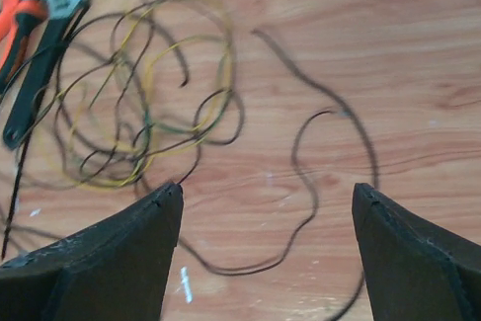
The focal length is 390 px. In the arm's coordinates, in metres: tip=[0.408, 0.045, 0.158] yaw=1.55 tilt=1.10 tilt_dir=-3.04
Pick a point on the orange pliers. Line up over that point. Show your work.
Orange pliers: at (22, 10)
Going straight down, the gripper lands at: (305, 208)
Gap right in the picture ~ -0.258 m
Gap up in the picture ~ 0.183 m
Picture right, in the arm's axes = (cos(yaw), sin(yaw)) = (cos(1.55), sin(1.55)) = (0.021, 1.000)
Picture up, in the arm's axes = (-sin(yaw), cos(yaw)) = (-1.000, 0.021)
Move = gap right * picture right + gap up * picture up = -0.258 * (0.021, 1.000) + 0.183 * (-1.000, 0.021) = (-0.188, -0.254) m
New position = tip + move = (0.408, 0.045) + (-0.188, -0.254) = (0.220, -0.209) m
Distance to move = sqrt((-0.188)**2 + (-0.254)**2) = 0.316 m
Lined up before the move (within 0.02 m)? 0.316 >= 0.02, so no
